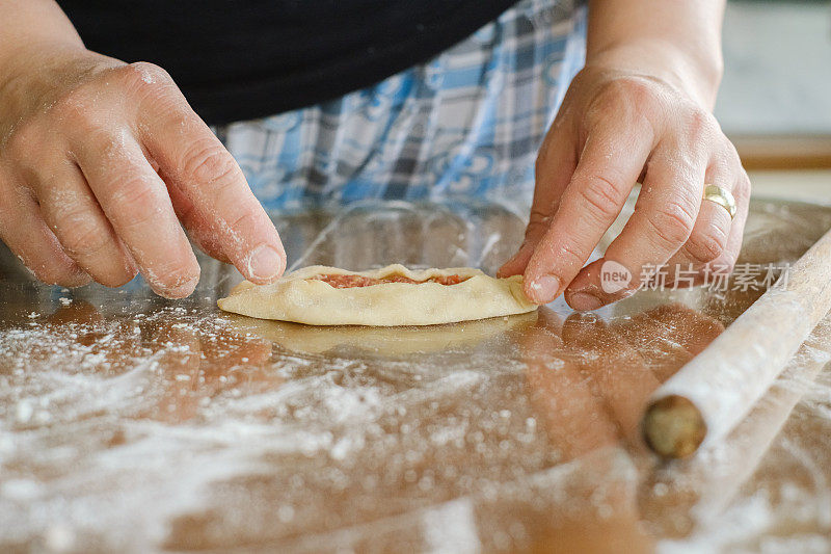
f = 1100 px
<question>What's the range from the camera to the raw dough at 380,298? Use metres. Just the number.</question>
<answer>0.487</answer>
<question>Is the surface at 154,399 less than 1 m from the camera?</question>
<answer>yep</answer>
